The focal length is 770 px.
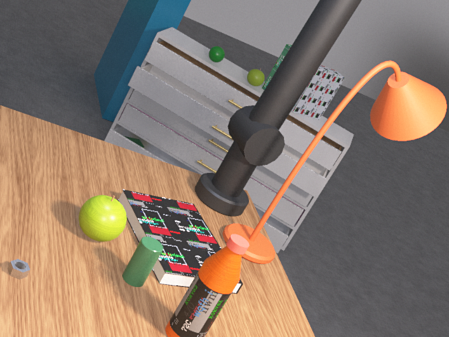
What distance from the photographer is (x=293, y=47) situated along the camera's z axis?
148.1 centimetres

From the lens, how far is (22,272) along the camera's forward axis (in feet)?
3.533

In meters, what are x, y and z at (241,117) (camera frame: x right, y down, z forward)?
(0.035, -0.103, 1.550)

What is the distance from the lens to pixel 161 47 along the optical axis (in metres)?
3.078

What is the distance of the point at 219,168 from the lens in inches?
62.48

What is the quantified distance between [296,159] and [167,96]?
1.982 ft

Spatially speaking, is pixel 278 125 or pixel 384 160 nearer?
pixel 278 125

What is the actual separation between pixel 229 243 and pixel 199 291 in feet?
0.273

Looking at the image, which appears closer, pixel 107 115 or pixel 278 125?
pixel 278 125

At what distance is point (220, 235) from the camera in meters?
1.495

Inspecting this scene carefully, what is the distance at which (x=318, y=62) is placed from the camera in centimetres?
147.9

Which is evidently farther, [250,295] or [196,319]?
[250,295]

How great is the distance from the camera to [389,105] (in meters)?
1.445

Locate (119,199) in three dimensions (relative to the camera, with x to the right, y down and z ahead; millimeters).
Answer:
(-193, 56, 1413)

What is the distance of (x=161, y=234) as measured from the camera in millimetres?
1335

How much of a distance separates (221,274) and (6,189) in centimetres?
41.3

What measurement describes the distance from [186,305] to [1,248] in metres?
0.282
